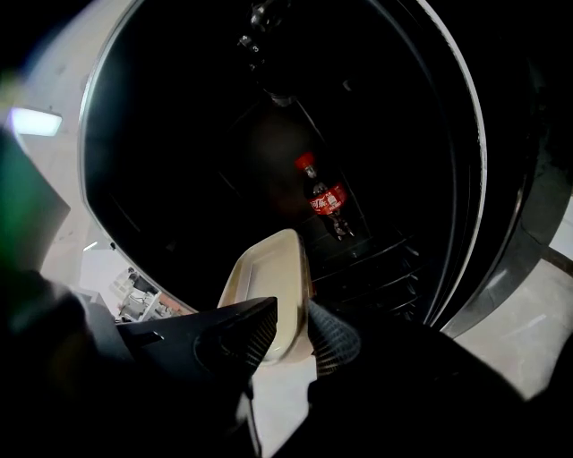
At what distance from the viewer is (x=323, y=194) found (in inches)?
7.68

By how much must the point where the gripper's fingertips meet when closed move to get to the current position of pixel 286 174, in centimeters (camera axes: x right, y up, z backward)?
(0.0, 20.8, -25.7)

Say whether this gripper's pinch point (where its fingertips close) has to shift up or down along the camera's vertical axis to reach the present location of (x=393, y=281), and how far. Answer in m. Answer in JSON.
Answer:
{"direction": "down", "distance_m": 0.041}

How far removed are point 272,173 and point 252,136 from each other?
0.116 m

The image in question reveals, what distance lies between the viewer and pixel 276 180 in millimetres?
376

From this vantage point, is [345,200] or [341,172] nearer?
[345,200]

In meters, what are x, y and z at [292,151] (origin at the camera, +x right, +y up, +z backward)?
(0.010, 0.207, -0.327)

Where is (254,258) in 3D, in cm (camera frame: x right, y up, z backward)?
(-5.2, -4.4, -20.1)

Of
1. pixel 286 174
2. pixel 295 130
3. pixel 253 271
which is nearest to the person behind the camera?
pixel 253 271

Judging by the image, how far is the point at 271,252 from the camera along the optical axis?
0.189m

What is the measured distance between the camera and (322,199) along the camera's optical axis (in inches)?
7.82

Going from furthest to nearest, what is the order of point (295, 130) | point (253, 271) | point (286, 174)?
point (286, 174), point (295, 130), point (253, 271)

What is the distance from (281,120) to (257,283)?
0.365 meters

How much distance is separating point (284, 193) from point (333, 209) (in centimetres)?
22.5

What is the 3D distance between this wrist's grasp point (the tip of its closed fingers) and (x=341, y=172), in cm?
34.5

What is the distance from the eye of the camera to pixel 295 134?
0.988 ft

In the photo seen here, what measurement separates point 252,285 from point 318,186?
0.173 metres

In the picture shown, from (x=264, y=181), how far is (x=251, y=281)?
29.6 centimetres

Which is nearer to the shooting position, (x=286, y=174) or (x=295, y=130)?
(x=295, y=130)

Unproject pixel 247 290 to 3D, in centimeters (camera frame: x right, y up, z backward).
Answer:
(-5.7, -8.3, -17.3)

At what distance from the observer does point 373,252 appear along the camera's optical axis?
0.194 metres

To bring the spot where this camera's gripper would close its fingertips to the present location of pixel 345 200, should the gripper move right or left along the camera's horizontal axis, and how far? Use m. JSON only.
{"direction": "right", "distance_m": 0.096}

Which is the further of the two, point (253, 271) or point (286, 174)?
point (286, 174)

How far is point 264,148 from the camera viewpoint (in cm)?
32.8

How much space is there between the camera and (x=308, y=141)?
0.307 meters

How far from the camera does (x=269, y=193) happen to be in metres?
0.401

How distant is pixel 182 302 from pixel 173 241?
0.356 feet
